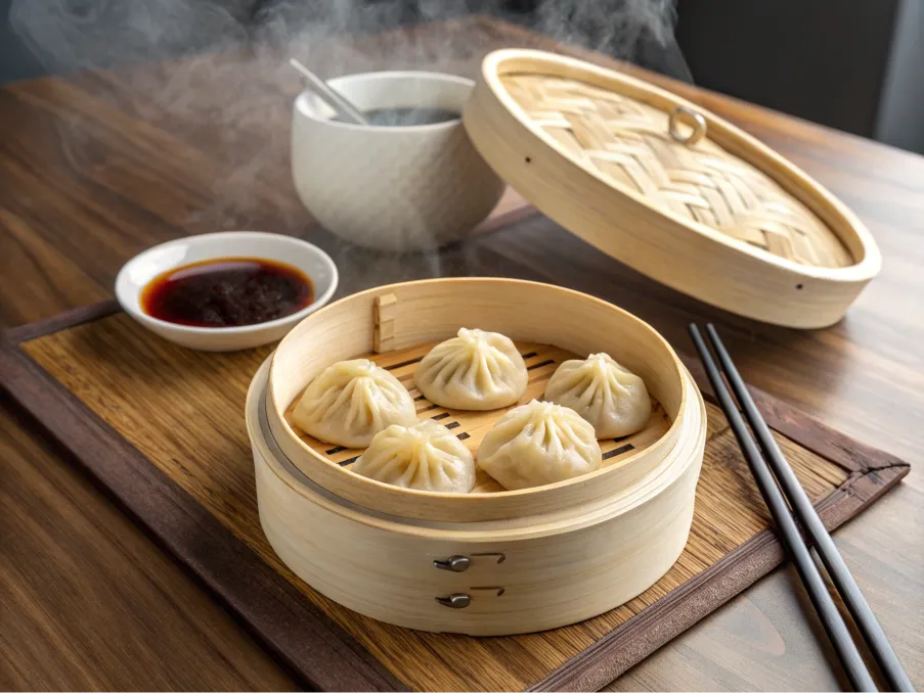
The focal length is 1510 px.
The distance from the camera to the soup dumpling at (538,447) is 605 millimetres.
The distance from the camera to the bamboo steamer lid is 754 millimetres.
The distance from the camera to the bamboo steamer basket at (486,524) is 568 millimetres.
